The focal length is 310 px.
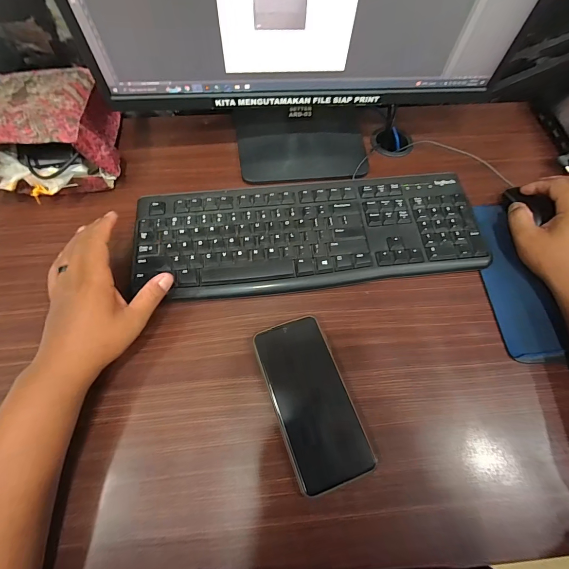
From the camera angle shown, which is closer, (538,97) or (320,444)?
(320,444)

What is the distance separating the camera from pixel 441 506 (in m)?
0.30

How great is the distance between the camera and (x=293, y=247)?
0.38 meters

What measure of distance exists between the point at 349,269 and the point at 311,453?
0.666 feet

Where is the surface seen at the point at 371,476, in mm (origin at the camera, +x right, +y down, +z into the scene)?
(85, 188, 299)

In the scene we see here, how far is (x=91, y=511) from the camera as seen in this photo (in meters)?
0.29

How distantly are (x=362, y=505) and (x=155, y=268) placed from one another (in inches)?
13.02

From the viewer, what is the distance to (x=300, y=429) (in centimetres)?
30.4

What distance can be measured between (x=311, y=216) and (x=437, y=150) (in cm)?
24.1

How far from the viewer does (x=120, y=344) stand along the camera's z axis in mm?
295

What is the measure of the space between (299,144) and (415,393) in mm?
371

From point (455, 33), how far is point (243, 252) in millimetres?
349

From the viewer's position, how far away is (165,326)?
357 mm

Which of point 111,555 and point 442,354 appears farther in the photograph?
point 442,354

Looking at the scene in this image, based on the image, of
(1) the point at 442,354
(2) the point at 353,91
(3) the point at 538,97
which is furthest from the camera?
(3) the point at 538,97

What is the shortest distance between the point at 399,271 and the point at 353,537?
27.9 cm

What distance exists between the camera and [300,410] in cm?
31.2

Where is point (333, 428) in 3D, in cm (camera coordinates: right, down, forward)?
(4.9, 14.3, 30.5)

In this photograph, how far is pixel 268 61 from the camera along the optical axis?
356 millimetres

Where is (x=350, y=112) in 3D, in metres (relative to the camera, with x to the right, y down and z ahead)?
(0.114, -0.298, 0.529)

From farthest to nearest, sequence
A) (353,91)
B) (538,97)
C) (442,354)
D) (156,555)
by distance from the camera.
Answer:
(538,97)
(353,91)
(442,354)
(156,555)

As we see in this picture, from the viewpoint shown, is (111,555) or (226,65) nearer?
(111,555)

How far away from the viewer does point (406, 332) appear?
355 mm
